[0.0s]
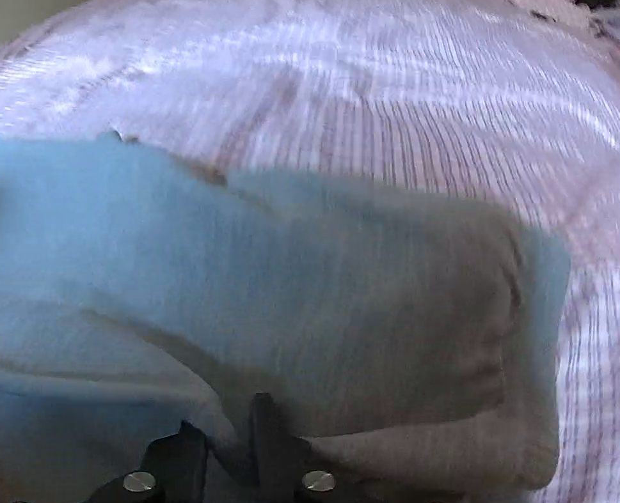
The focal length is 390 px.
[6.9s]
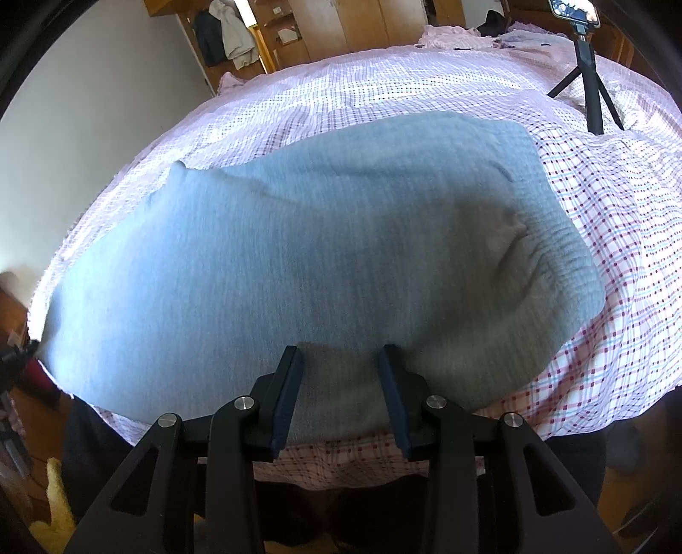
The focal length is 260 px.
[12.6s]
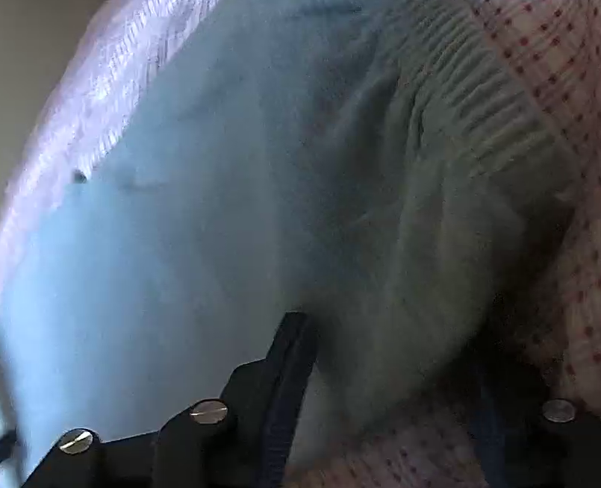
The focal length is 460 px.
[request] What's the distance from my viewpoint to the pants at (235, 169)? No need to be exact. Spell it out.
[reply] Fifteen centimetres
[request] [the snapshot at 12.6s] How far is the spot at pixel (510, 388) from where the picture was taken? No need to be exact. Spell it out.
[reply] Eight centimetres
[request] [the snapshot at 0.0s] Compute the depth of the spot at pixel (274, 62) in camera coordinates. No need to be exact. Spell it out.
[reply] Thirty-four centimetres
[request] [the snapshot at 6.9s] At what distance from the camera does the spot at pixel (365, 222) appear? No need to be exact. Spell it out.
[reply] Twelve centimetres
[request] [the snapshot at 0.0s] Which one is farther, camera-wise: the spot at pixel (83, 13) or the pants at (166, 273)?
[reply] The spot at pixel (83, 13)
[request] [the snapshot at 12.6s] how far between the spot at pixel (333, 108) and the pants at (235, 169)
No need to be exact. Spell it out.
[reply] Four centimetres
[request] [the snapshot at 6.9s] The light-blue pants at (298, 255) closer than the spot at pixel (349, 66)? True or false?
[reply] True
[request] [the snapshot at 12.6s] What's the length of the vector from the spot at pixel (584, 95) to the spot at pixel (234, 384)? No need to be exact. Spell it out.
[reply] Ten centimetres
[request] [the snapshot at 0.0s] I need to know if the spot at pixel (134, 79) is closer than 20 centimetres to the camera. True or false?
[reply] False
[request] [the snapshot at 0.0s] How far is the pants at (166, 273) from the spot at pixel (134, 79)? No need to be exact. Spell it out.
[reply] Twenty-eight centimetres
